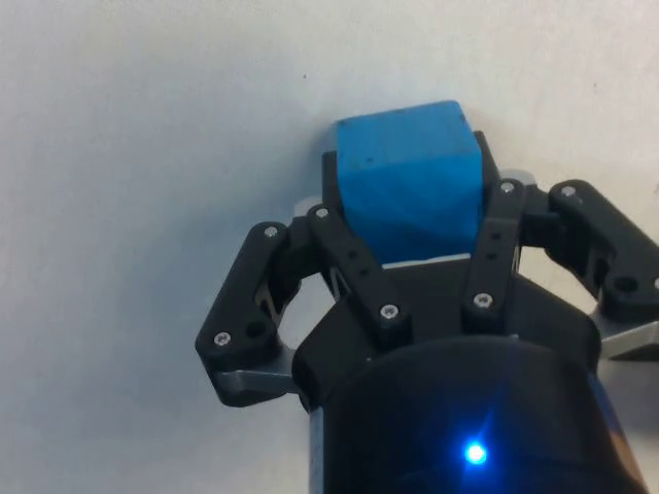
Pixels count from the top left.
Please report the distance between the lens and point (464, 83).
24.9 cm.
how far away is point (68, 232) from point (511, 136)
20.1 cm.
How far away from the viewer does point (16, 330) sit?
32.5 cm.
